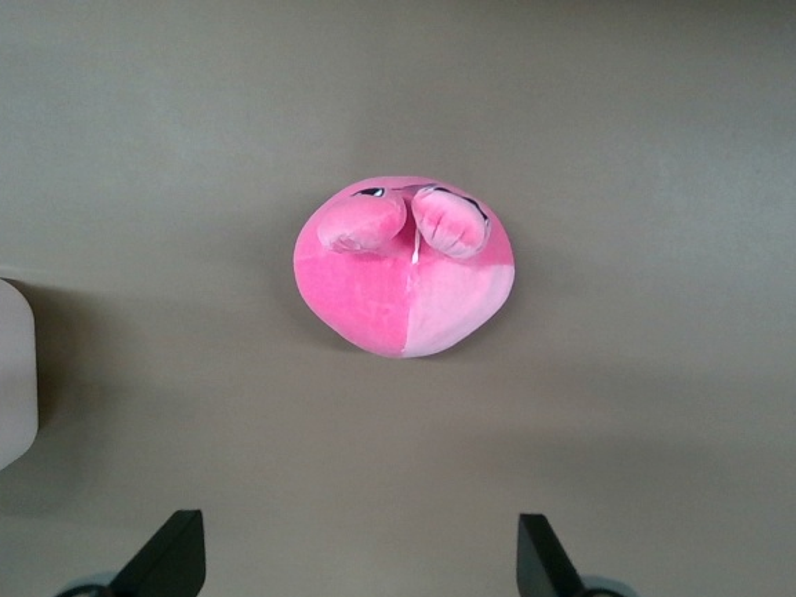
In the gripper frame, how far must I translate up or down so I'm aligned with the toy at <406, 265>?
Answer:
Up: 8.2 cm.
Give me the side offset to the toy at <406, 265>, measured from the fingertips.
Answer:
Right: 1.6 cm.
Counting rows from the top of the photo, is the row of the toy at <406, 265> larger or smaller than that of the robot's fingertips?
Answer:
Smaller.
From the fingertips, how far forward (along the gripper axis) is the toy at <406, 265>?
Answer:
22.8 cm.
